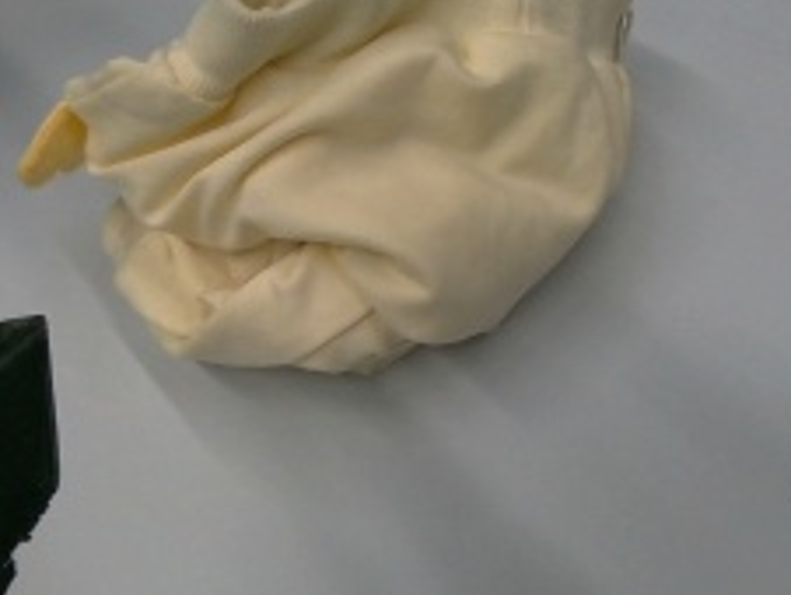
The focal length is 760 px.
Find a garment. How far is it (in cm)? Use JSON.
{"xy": [379, 162], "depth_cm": 20.4}
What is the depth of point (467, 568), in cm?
20.1
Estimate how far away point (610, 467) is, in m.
0.210
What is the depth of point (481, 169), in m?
0.213
